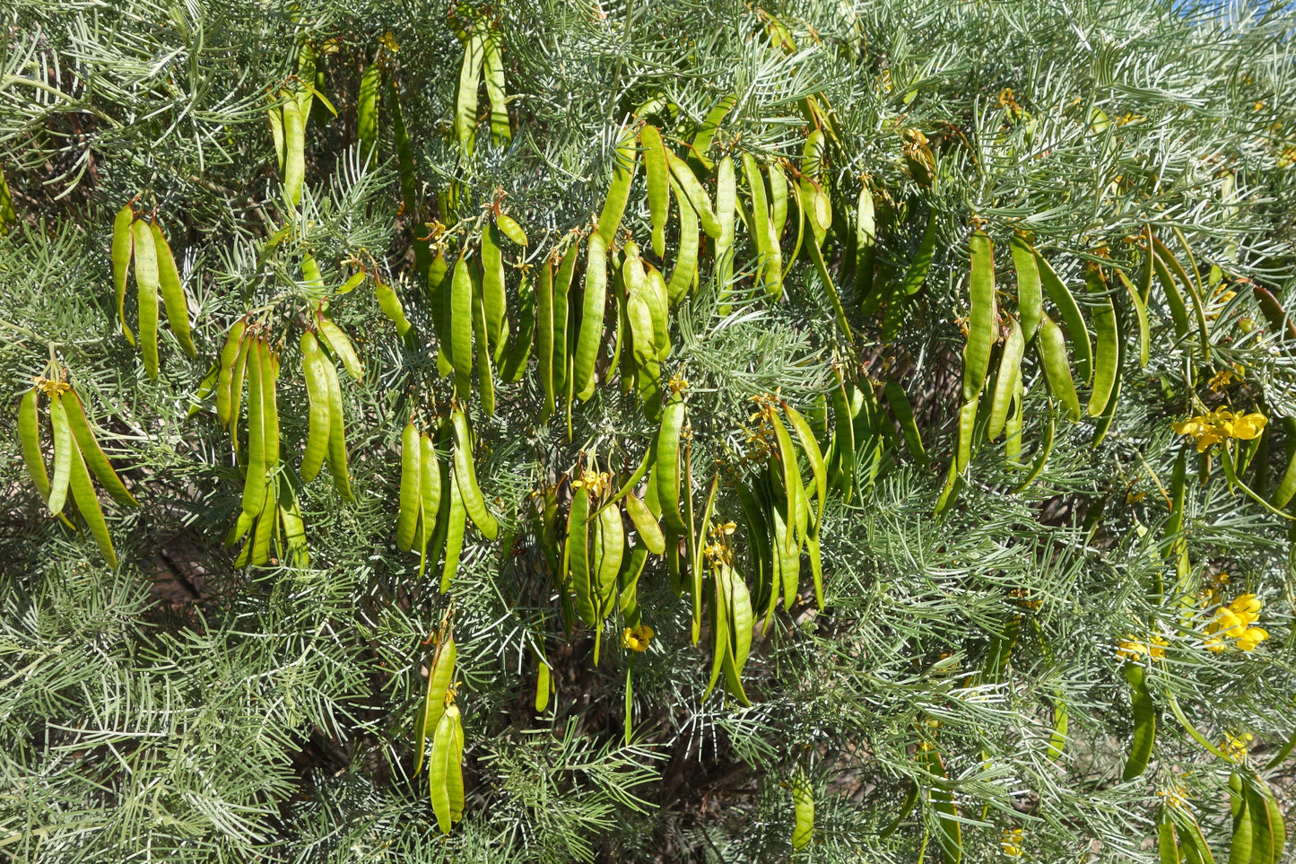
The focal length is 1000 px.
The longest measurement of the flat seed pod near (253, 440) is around 6.5 cm.
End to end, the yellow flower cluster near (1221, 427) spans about 3.9 cm.
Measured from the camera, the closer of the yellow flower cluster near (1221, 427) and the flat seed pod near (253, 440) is the flat seed pod.
